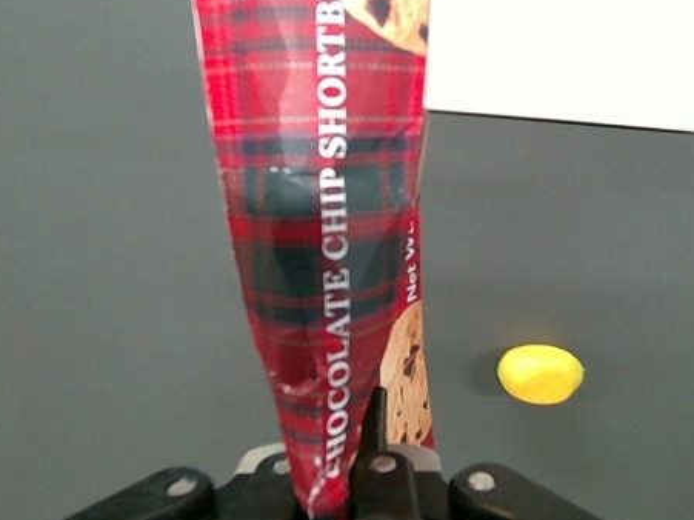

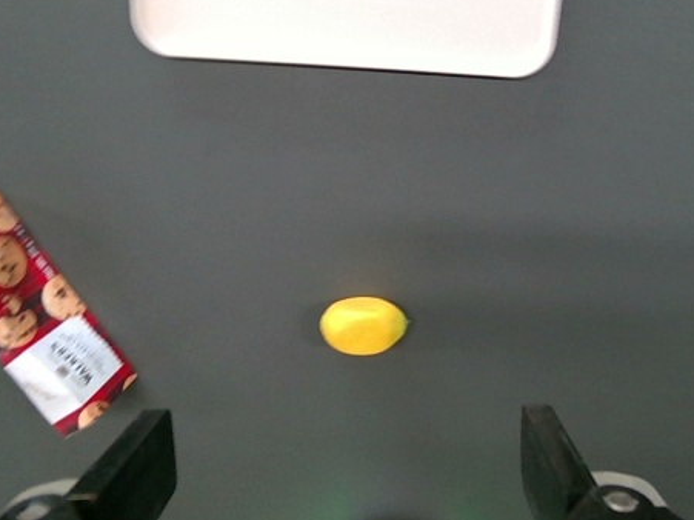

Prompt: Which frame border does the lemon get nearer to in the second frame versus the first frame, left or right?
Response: Left

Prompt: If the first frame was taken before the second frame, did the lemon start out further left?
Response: No

